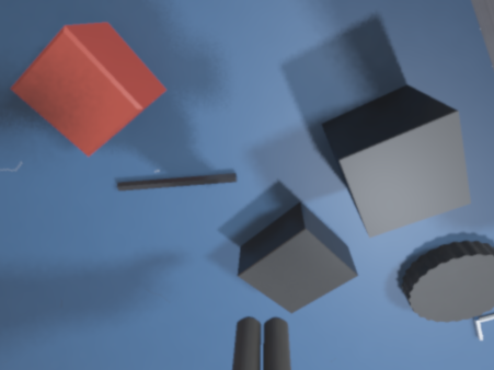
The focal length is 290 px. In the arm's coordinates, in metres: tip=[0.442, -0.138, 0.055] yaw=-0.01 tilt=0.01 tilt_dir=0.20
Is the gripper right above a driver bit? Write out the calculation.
Driver bit: pixel (177, 182)
Where the gripper would land: (263, 228)
Gap right in the image ≈ -0.041 m
Gap up in the image ≈ 0.031 m
Image right, in the arm's axes = (cos(yaw), sin(yaw)) = (cos(-0.01), sin(-0.01)) = (1.000, -0.010)
Image up, in the arm's axes = (-sin(yaw), cos(yaw)) = (0.010, 1.000)
Move = gap right × image right + gap up × image up = -0.041 × (1.000, -0.010) + 0.031 × (0.010, 1.000) = (-0.041, 0.031) m
Target = tip + move = (0.442, -0.138) + (-0.041, 0.031) = (0.401, -0.107) m
Length of the move = √((-0.041)² + 0.031²) = 0.051 m
Lined up (within 0.02 m)? 0.051 ≥ 0.02, so no
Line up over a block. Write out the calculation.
Block: pixel (296, 259)
Where the gripper would land: (263, 228)
Gap right in the image ≈ 0.017 m
Gap up in the image ≈ -0.001 m
Image right, in the arm's axes = (cos(yaw), sin(yaw)) = (cos(-0.01), sin(-0.01)) = (1.000, -0.010)
Image up, in the arm's axes = (-sin(yaw), cos(yaw)) = (0.010, 1.000)
Move = gap right × image right + gap up × image up = 0.017 × (1.000, -0.010) + (-0.001) × (0.010, 1.000) = (0.017, -0.001) m
Target = tip + move = (0.442, -0.138) + (0.017, -0.001) = (0.459, -0.139) m
Length of the move = √(0.017² + (-0.001)²) = 0.017 m
Already lined up (within 0.02 m)? 0.017 < 0.02, so yes
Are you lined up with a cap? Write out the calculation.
Cap: pixel (458, 281)
Where the gripper would land: (263, 228)
Gap right in the image ≈ 0.112 m
Gap up in the image ≈ -0.028 m
Image right, in the arm's axes = (cos(yaw), sin(yaw)) = (cos(-0.01), sin(-0.01)) = (1.000, -0.010)
Image up, in the arm's axes = (-sin(yaw), cos(yaw)) = (0.010, 1.000)
Move = gap right × image right + gap up × image up = 0.112 × (1.000, -0.010) + (-0.028) × (0.010, 1.000) = (0.112, -0.029) m
Target = tip + move = (0.442, -0.138) + (0.112, -0.029) = (0.554, -0.167) m
Length of the move = √(0.112² + (-0.029)²) = 0.116 m
Lined up (within 0.02 m)? 0.116 ≥ 0.02, so no
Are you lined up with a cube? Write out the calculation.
Cube: pixel (400, 159)
Where the gripper would land: (263, 228)
Gap right in the image ≈ 0.045 m
Gap up in the image ≈ 0.059 m
Image right, in the arm's axes = (cos(yaw), sin(yaw)) = (cos(-0.01), sin(-0.01)) = (1.000, -0.010)
Image up, in the arm's axes = (-sin(yaw), cos(yaw)) = (0.010, 1.000)
Move = gap right × image right + gap up × image up = 0.045 × (1.000, -0.010) + 0.059 × (0.010, 1.000) = (0.046, 0.059) m
Target = tip + move = (0.442, -0.138) + (0.046, 0.059) = (0.488, -0.079) m
Length of the move = √(0.046² + 0.059²) = 0.075 m
Lined up (within 0.02 m)? 0.075 ≥ 0.02, so no
